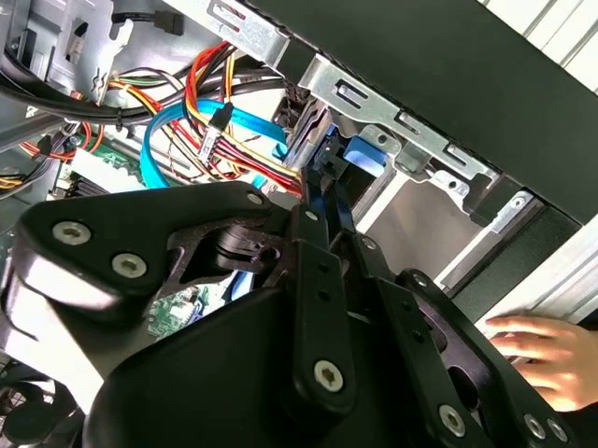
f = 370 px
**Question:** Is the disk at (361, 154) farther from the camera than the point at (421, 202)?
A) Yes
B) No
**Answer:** B

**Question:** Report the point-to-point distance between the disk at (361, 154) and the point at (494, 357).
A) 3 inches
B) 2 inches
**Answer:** A

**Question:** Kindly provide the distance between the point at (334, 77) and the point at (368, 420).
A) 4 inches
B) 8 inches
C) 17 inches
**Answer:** A

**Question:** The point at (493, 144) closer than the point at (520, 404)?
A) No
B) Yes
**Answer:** A

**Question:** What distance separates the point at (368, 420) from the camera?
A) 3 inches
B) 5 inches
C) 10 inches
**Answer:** A

